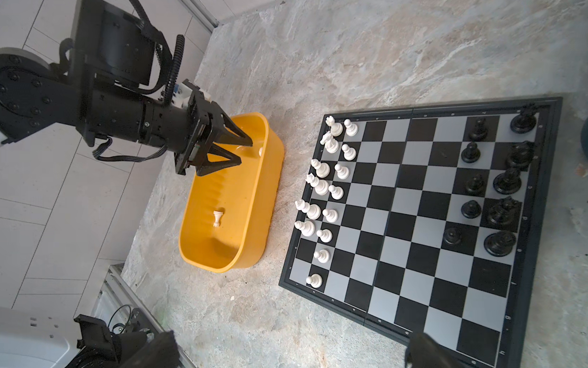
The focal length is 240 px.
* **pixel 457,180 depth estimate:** 25.5 cm
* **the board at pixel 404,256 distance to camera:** 25.5 cm
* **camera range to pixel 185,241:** 41.9 cm
